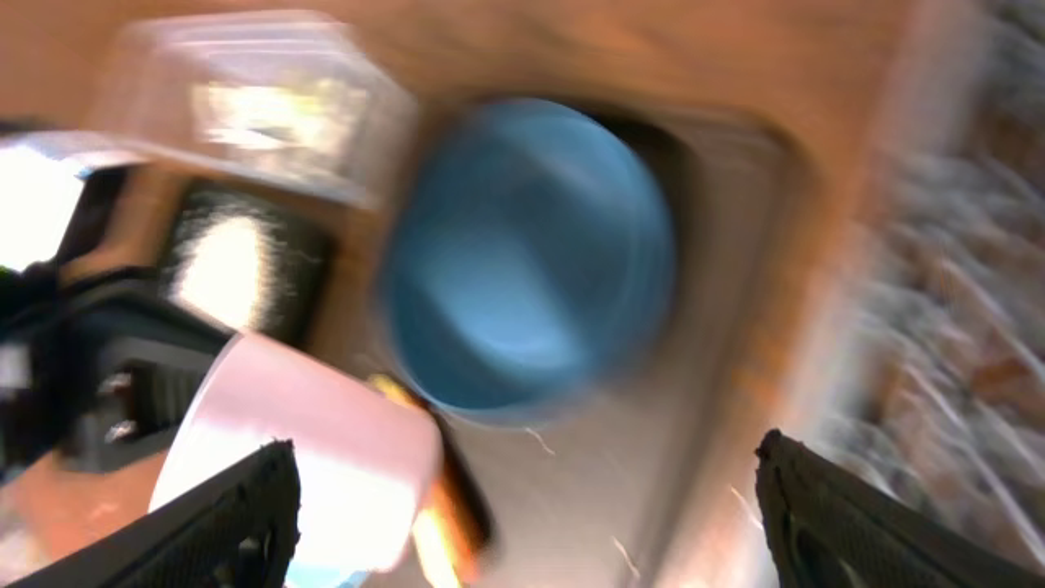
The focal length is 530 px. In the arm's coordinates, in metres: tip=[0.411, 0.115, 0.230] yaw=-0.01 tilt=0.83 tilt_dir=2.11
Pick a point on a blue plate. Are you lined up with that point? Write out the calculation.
Blue plate: at (528, 271)
Spot straight below the gripper: (727, 447)
Gap right in the image ≈ -0.124 m
Gap up in the image ≈ 0.117 m
Image right, in the arm's axes = (cos(yaw), sin(yaw)) = (cos(-0.01), sin(-0.01)) = (1.000, -0.010)
Image up, in the arm's axes = (-sin(yaw), cos(yaw)) = (0.010, 1.000)
Move = gap right × image right + gap up × image up = -0.124 × (1.000, -0.010) + 0.117 × (0.010, 1.000) = (-0.123, 0.118) m
Goal = tip + move = (0.411, 0.115) + (-0.123, 0.118) = (0.288, 0.233) m
Distance to move = √((-0.123)² + 0.118²) = 0.170 m
Lined up (within 0.02 m)? 0.170 ≥ 0.02, so no
